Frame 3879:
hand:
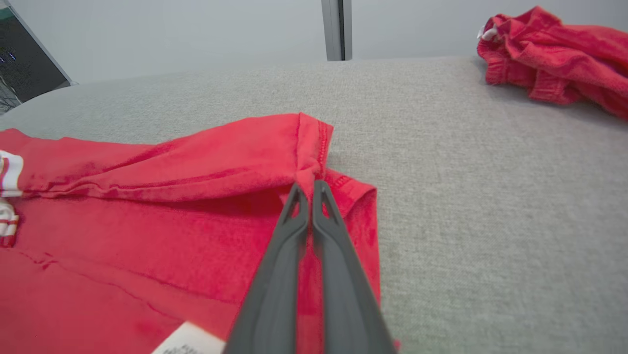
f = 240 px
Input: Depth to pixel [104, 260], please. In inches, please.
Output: 5.4 inches
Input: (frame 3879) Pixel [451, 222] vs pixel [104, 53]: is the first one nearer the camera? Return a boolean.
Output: true
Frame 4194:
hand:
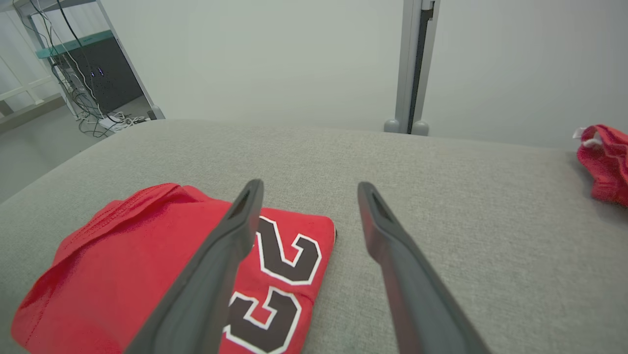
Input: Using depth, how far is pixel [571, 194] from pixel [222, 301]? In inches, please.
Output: 13.1 inches
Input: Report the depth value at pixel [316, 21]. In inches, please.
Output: 22.4 inches
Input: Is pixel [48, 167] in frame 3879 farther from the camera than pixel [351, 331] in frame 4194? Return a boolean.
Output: true
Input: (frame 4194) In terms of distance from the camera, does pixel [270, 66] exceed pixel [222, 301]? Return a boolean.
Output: true
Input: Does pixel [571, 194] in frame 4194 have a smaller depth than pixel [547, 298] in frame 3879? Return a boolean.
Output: false
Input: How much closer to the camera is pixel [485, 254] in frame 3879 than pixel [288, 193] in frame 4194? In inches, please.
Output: 6.2 inches
